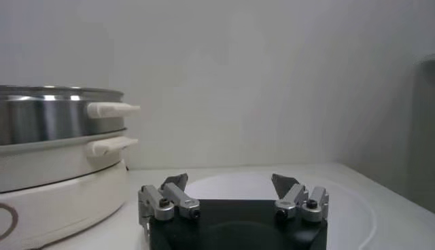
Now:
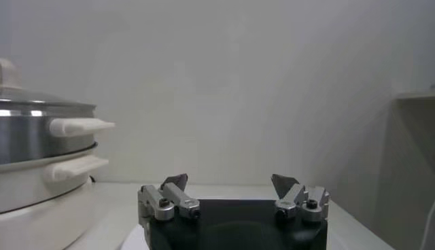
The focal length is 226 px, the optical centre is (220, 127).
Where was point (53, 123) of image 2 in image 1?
[89, 106]
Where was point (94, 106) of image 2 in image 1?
[121, 94]
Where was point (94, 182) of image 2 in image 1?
[128, 170]
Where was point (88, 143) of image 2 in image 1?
[119, 125]
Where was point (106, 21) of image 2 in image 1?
[124, 21]
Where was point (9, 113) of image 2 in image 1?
[54, 98]
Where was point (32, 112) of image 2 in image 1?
[71, 97]
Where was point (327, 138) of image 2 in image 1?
[349, 112]
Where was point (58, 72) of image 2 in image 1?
[86, 73]
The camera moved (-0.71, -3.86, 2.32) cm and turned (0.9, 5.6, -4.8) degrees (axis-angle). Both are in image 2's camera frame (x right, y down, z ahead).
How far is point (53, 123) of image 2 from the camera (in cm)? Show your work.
Same point in image 1: (89, 106)
Lens distortion: small
Corrected for the turn = (89, 106) rotated by (-0.9, -5.6, 4.8) degrees = (60, 96)
Parallax in y = 96 - 123 = -27 px
Pixels from centre = 96 - 127 = -31 px
Depth = (focal length · move down - pixels from centre · move ahead) / parallax = (226 · (-3.86) - (-31) · 2.32) / (-27) = (-872.36 - (-71.92)) / (-27) = -800.44 / (-27) = 29.6 cm
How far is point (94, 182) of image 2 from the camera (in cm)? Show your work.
Same point in image 1: (128, 170)
Lens distortion: small
Corrected for the turn = (128, 170) rotated by (-0.9, -5.6, 4.8) degrees = (97, 167)
Parallax in y = 167 - 182 = -15 px
Pixels from centre = 167 - 127 = 40 px
Depth = (focal length · move down - pixels from centre · move ahead) / parallax = (226 · (-3.86) - 40 · 2.32) / (-15) = (-872.36 - 92.8) / (-15) = -965.16 / (-15) = 64.3 cm
